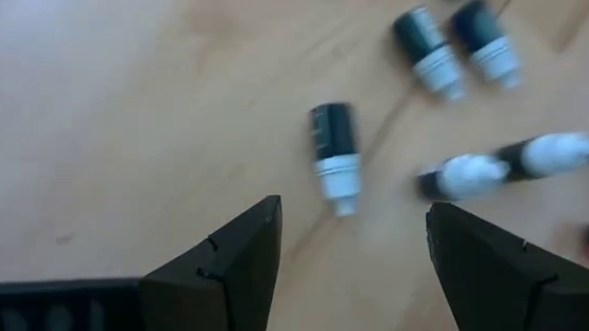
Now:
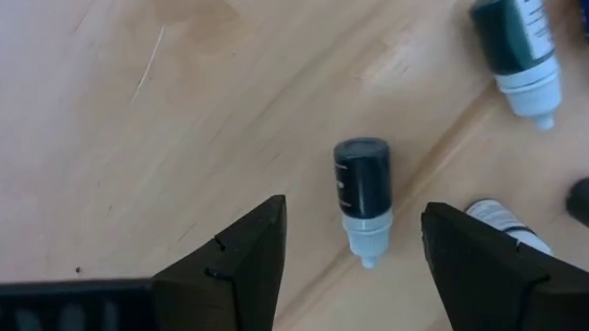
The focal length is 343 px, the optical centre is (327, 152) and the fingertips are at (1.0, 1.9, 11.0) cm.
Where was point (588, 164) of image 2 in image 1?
[494, 138]
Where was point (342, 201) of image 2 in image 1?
[321, 143]
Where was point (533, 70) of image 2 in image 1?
[432, 54]
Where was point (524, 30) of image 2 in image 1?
[422, 29]
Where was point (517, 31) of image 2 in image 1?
[418, 31]
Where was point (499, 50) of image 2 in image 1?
[411, 46]
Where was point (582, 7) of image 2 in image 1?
[456, 30]
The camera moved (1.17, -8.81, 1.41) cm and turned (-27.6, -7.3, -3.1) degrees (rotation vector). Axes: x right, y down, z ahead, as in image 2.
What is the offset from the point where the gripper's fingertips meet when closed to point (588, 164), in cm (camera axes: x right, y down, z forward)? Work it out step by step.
Match in image 1: (494, 138)
Lens distortion: small
With the camera's turn undone = (494, 138) rotated by (27.6, 7.3, 3.1) degrees = (590, -41)
Shift in y = -41 - 164 = -205 px
Pixels from centre = -41 - 152 = -193 px
Depth = (focal length * move down - pixels from centre * move ahead) / shift = (343 * (-8.81) - (-193) * 1.41) / (-205) = (-3021.83 - (-272.13)) / (-205) = -2749.7 / (-205) = 13.4 cm
Right of the camera: about 10.4 cm
Down from the camera: about 0.5 cm
Offset = (right, down, depth) - fingertips = (10.4, 0.5, 13.4) - (1.0, 1.9, 11.0) = (9.4, -1.4, 2.4) cm
If I closed now, would that point be between the fingertips? no
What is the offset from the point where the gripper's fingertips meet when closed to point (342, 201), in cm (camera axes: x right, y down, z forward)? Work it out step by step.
Match in image 1: (321, 143)
Lens distortion: small
With the camera's turn undone = (321, 143) rotated by (27.6, 7.3, 3.1) degrees = (374, -39)
Shift in y = -39 - 201 = -240 px
Pixels from centre = -39 - 152 = -191 px
Depth = (focal length * move down - pixels from centre * move ahead) / shift = (343 * (-8.81) - (-191) * 1.41) / (-240) = (-3021.83 - (-269.31)) / (-240) = -2752.52 / (-240) = 11.5 cm
Right of the camera = (x - centre x) * depth / focal length = (342 - 327) * 11.5 / 343 = 0.5 cm
Down from the camera = (y - centre y) * depth / focal length = (201 - 152) * 11.5 / 343 = 1.6 cm
Offset = (right, down, depth) - fingertips = (0.5, 1.6, 11.5) - (1.0, 1.9, 11.0) = (-0.5, -0.3, 0.5) cm
If I closed now, would that point be between the fingertips? maybe
